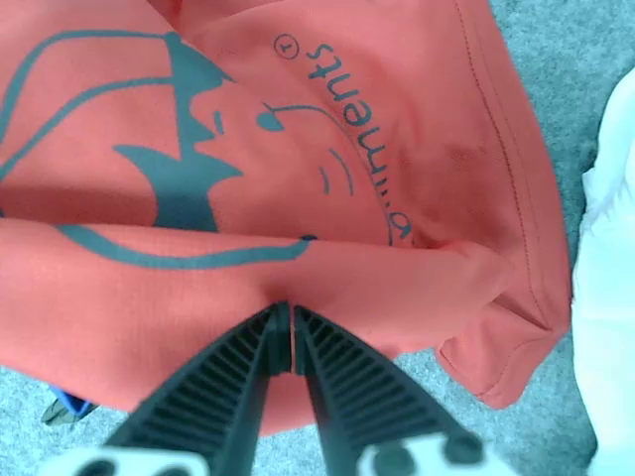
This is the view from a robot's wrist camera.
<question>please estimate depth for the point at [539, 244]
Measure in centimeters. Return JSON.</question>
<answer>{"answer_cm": 22.1}</answer>
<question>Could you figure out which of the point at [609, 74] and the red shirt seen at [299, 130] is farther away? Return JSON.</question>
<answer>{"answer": "point at [609, 74]"}</answer>
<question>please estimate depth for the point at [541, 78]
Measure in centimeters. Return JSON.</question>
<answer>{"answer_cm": 22.4}</answer>
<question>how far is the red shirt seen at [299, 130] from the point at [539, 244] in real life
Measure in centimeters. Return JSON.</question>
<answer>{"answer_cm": 13.2}</answer>
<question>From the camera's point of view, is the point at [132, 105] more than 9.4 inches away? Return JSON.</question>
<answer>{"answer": false}</answer>
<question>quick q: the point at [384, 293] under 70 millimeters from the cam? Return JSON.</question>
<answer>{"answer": false}</answer>
